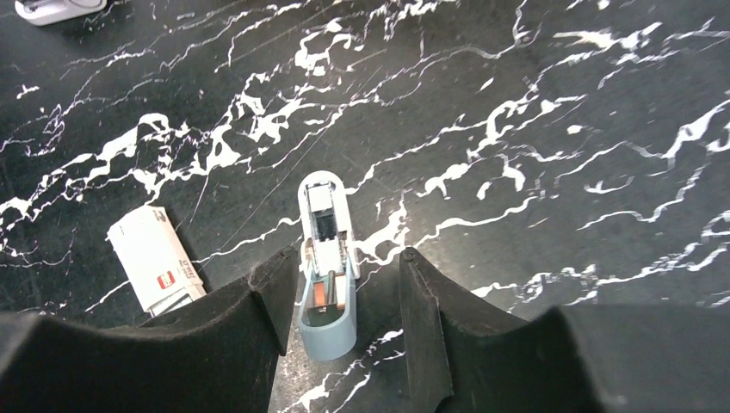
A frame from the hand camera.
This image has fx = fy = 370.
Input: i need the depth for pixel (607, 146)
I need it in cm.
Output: 22.2cm
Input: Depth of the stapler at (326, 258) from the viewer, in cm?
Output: 20.1cm
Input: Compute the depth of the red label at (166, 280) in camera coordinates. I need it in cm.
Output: 20.3cm
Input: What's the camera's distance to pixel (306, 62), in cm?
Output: 24.6cm
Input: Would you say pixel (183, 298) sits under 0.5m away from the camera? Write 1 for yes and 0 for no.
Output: 1
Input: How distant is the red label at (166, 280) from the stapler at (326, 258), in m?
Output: 0.089m
